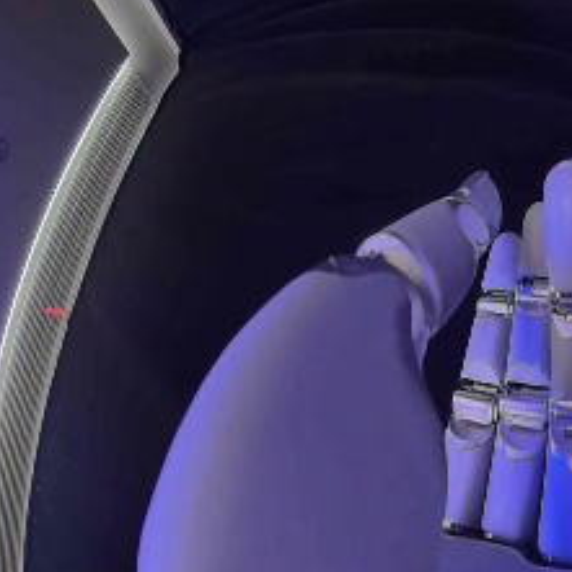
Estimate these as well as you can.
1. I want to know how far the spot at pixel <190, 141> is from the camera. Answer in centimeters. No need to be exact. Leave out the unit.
124
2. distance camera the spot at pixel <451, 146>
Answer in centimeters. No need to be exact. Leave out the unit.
62
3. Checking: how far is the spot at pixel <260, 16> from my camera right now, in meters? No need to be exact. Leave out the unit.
1.28
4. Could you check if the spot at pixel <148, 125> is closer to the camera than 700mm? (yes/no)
No
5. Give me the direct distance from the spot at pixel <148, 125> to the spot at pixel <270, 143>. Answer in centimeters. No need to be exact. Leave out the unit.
90
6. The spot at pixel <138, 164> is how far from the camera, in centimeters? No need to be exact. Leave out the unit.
146
